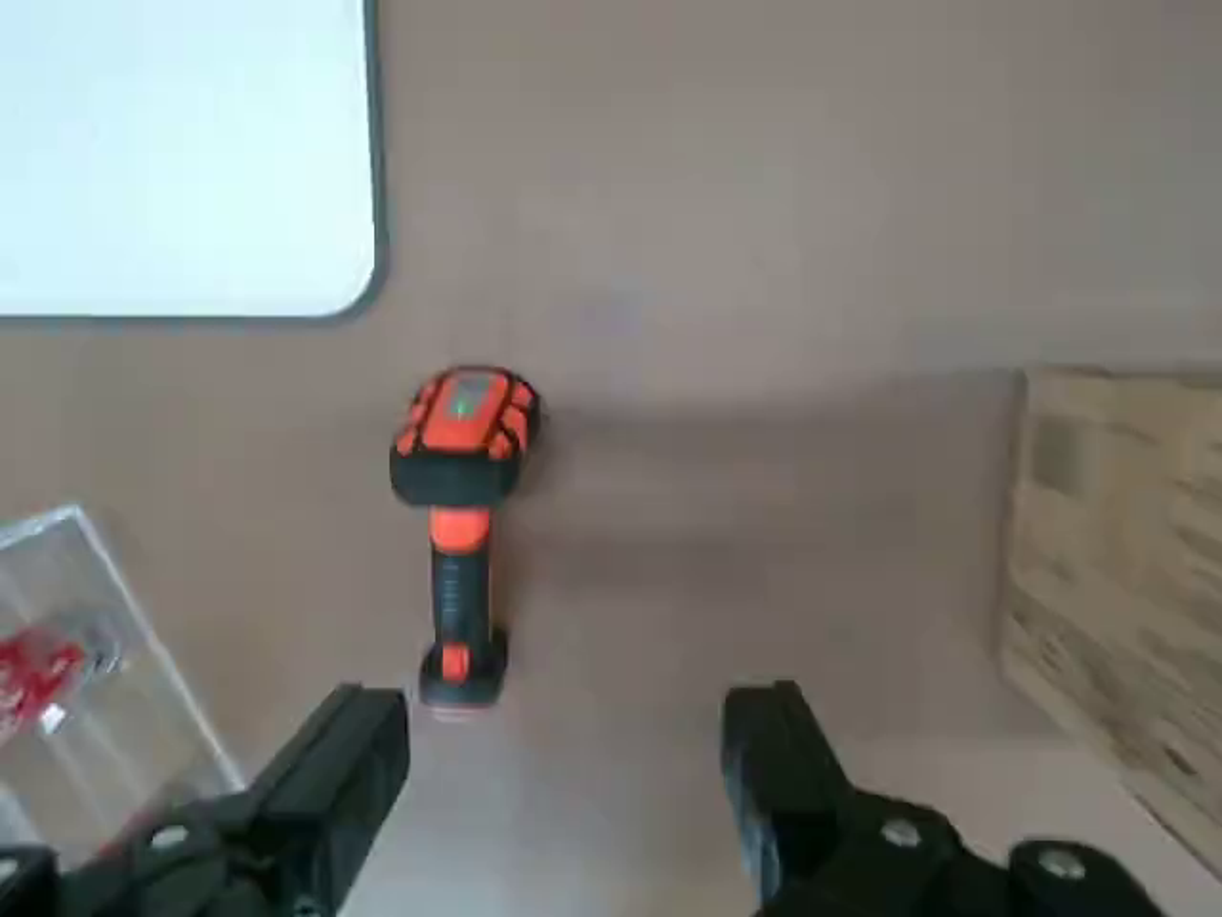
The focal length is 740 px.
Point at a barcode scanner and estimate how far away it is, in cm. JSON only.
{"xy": [461, 449], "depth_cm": 37.9}
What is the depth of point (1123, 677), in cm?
35.0
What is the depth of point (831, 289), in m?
0.45
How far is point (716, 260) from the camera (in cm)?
44.5
